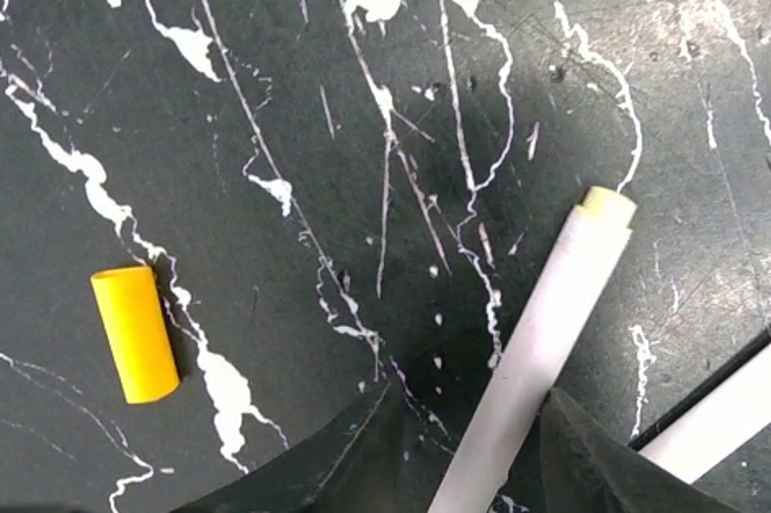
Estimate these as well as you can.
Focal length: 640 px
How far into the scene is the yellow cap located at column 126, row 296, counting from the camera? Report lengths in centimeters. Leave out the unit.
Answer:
14.2
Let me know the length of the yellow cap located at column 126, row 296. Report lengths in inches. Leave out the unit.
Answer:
1.2
